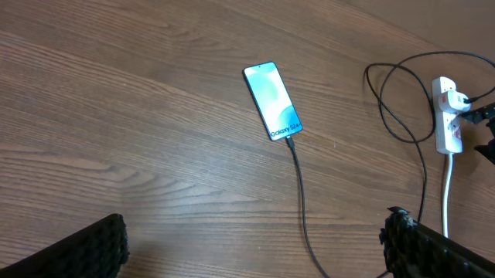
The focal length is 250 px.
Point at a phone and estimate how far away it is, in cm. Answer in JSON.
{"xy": [261, 76], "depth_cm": 50.6}
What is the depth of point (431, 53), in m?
0.706
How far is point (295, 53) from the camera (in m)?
0.557
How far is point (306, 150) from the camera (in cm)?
51.0
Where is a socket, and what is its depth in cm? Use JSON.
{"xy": [447, 131], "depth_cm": 61.7}
